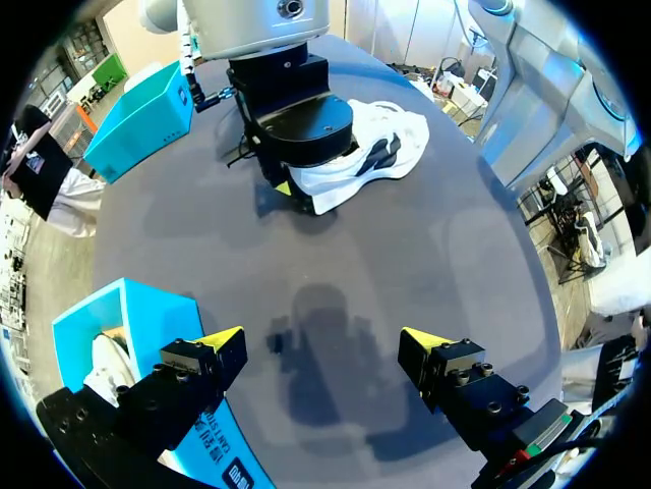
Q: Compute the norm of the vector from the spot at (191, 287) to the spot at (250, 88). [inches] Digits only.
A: 10.9
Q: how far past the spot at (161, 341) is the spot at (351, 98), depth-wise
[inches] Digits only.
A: 10.3
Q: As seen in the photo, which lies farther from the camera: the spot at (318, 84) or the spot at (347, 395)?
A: spot at (347, 395)
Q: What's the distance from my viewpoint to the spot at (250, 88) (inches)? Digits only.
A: 5.0
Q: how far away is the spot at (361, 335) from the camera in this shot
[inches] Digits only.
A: 10.2
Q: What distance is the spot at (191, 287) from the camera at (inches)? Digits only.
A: 10.9
